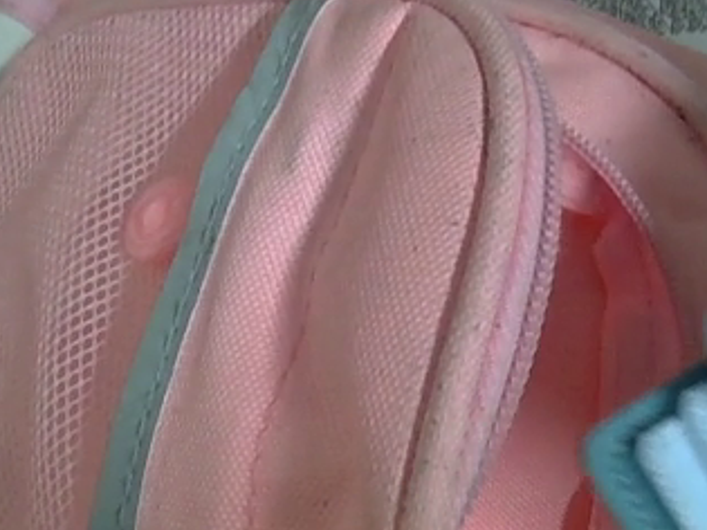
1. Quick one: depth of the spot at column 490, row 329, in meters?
0.098 m
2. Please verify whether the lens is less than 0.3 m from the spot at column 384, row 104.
yes
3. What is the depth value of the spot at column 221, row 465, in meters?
0.116 m
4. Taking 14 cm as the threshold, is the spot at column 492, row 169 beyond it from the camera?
no
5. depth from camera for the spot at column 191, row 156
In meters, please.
0.135 m
